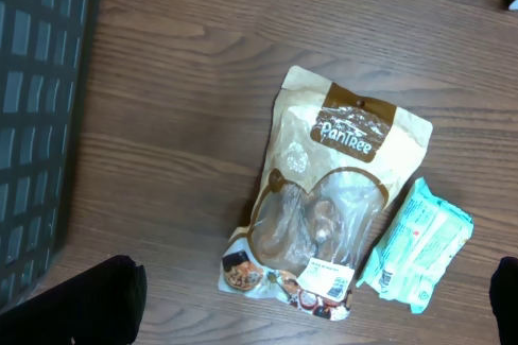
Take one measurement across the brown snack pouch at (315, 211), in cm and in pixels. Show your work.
True span: about 21.3 cm
Endpoints: (280, 300), (362, 97)
Apparent span = sqrt((362 - 280)^2 + (300 - 97)^2) = 219 px
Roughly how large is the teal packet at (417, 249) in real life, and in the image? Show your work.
True span: about 11.5 cm
Endpoints: (387, 298), (447, 202)
Apparent span = sqrt((447 - 387)^2 + (298 - 202)^2) = 113 px
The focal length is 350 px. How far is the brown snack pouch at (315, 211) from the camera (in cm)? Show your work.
Depth = focal length * true span / apparent span = 350 * 21.3 / 219 = 34.0 cm
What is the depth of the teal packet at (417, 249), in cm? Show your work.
Depth = focal length * true span / apparent span = 350 * 11.5 / 113 = 35.6 cm
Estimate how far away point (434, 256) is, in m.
0.342
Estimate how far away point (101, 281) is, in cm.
7.8
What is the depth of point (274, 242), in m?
0.320
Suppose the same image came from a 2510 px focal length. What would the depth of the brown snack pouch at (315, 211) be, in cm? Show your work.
Depth = focal length * true span / apparent span = 2510 * 21.3 / 219 = 244.1 cm
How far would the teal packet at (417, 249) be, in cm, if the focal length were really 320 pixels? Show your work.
Depth = focal length * true span / apparent span = 320 * 11.5 / 113 = 32.6 cm
